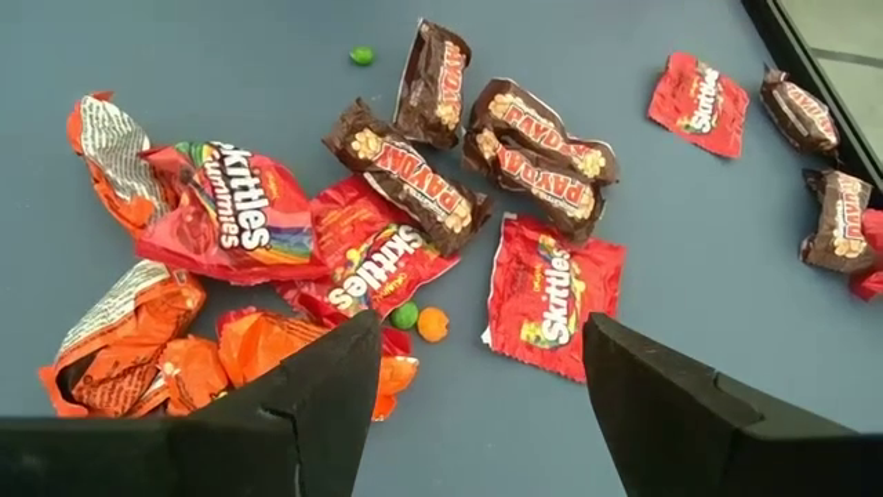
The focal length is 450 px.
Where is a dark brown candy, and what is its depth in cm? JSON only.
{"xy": [431, 84], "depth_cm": 26.0}
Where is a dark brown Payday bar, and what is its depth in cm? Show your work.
Pixel: (449, 209)
Edges: (341, 114), (474, 234)
Size in pixels = √((474 - 341)² + (234 - 114)²) = 179 px
Real size ≈ 9.2 cm
Distance from the camera = focal length × real size / size in pixels = 450 × 9.2 / 179 = 23.1 cm
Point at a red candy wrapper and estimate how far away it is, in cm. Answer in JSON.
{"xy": [553, 278], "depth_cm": 23.7}
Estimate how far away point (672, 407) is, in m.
0.071
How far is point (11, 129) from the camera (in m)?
0.212
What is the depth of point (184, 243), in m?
0.178
